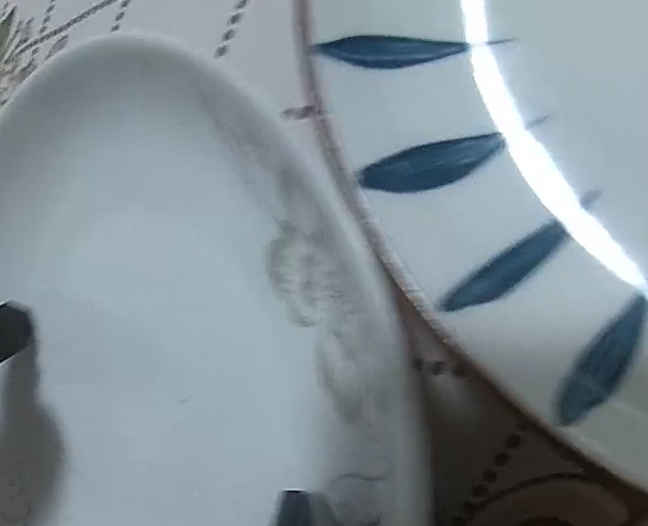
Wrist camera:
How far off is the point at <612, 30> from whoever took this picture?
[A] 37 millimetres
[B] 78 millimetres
B
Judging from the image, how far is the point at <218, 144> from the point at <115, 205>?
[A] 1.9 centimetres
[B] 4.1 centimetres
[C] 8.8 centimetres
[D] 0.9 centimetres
B
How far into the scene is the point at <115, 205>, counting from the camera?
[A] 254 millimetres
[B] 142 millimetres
B
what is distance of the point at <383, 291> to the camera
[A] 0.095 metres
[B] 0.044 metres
A
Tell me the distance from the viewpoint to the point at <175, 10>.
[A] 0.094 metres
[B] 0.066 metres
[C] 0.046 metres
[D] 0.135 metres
D
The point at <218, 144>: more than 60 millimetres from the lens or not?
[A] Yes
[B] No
A
